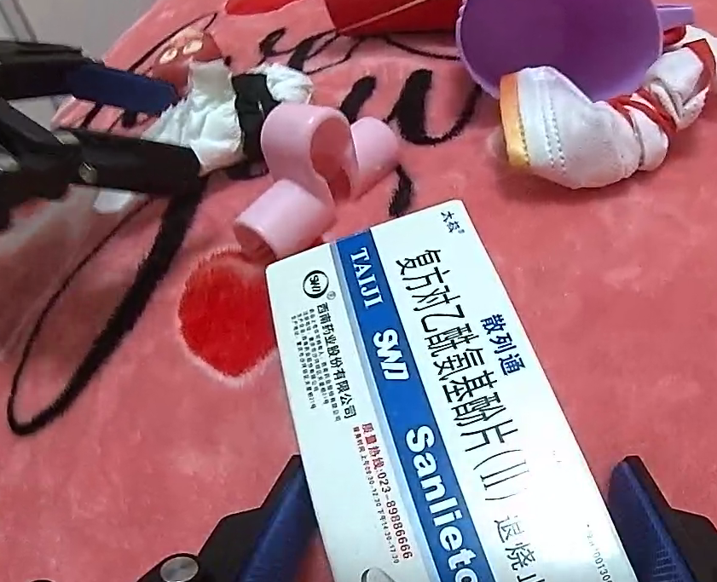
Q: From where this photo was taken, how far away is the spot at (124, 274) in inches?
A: About 7.6 in
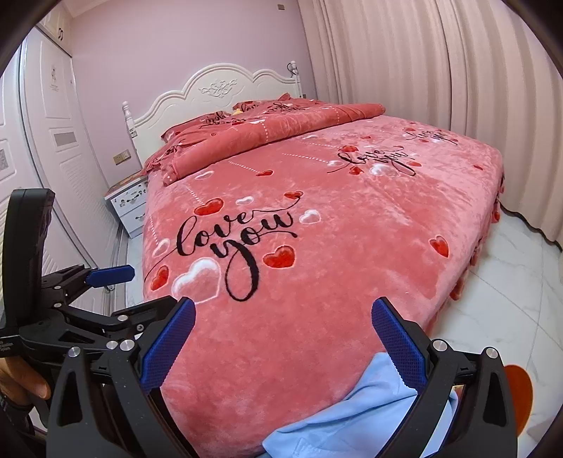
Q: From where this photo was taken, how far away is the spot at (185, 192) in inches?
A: About 27.9 in
